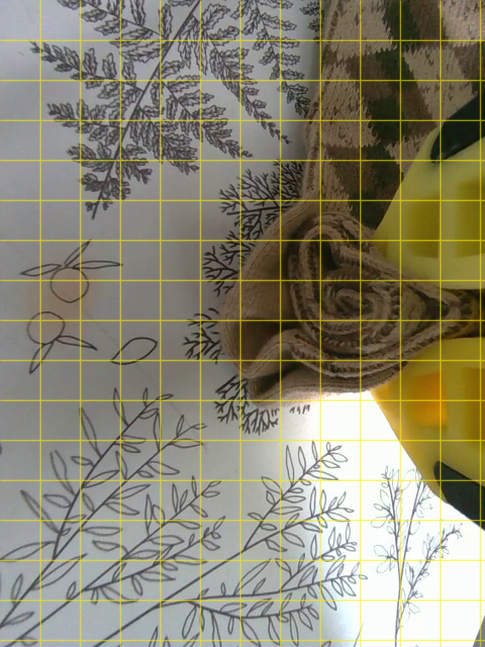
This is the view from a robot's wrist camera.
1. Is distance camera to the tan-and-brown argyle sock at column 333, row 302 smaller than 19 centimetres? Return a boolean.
True
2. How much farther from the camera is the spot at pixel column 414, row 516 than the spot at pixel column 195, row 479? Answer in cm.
2.8 centimetres
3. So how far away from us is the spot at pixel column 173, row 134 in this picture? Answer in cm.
8.6 centimetres
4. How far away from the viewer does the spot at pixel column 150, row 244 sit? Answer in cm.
8.2 centimetres
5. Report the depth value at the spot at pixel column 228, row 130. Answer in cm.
9.3 centimetres
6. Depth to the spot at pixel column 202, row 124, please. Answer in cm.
9.0 centimetres
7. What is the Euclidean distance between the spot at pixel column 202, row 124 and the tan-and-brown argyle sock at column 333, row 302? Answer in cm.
5.1 centimetres
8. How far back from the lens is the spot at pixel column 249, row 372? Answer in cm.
8.3 centimetres
